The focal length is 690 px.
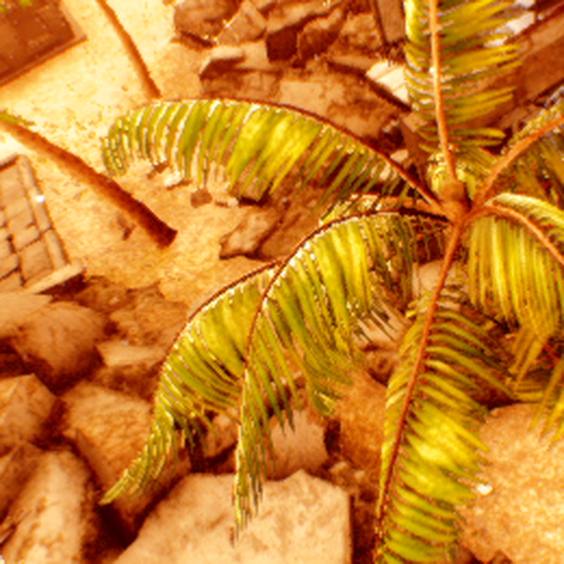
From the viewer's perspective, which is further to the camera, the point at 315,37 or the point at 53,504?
the point at 315,37

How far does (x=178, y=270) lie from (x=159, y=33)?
49.1 feet

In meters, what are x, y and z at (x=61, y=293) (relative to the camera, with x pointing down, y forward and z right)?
(0.30, 17.02, -5.25)

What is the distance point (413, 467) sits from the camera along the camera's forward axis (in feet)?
14.8

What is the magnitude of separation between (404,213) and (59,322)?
1072 centimetres

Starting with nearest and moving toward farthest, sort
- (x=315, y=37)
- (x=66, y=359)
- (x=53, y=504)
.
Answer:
(x=53, y=504) < (x=66, y=359) < (x=315, y=37)

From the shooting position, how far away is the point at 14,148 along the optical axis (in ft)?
81.2

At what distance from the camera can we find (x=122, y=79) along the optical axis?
86.7 ft

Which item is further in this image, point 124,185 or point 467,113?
point 124,185

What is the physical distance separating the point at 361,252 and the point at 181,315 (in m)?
11.2

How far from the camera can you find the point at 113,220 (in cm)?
1942

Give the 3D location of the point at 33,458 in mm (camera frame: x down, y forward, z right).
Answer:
(2983, 11898, -4150)

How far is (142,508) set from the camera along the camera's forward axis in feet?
36.8

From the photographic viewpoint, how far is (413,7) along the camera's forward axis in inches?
198

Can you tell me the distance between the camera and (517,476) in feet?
36.4

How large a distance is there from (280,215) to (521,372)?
37.5 ft

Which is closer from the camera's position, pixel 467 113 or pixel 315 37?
pixel 467 113

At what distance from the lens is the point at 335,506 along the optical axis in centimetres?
1105

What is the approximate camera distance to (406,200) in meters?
5.94

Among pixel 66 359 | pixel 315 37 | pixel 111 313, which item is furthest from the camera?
pixel 315 37

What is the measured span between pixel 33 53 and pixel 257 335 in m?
29.1

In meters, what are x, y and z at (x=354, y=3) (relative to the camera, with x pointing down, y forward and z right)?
(-7.58, 18.91, 2.02)

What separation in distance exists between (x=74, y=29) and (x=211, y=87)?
13.8 meters
